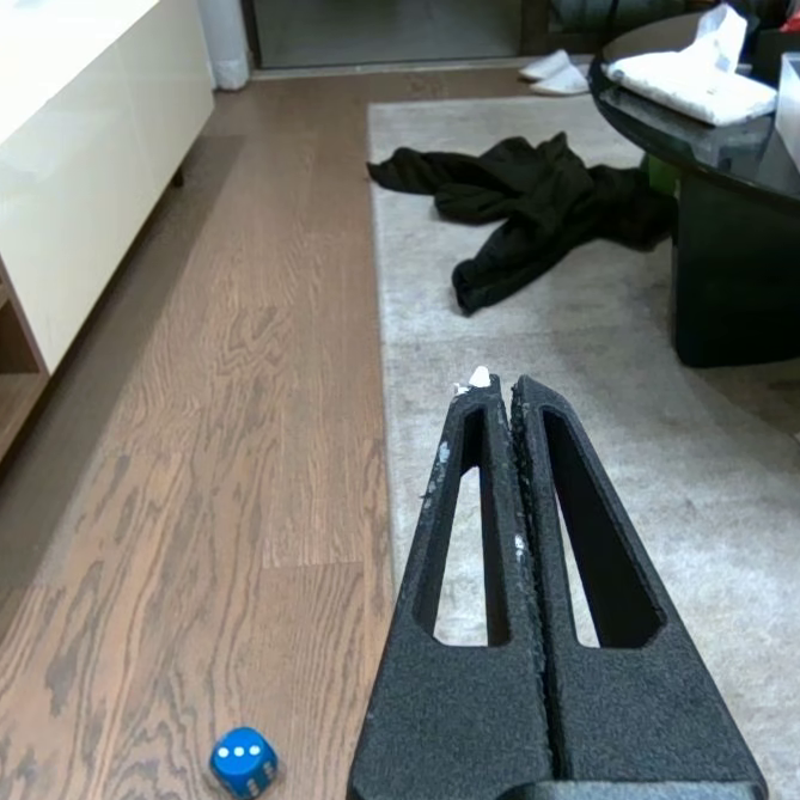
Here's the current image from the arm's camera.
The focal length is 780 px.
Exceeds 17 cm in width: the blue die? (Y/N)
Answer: N.
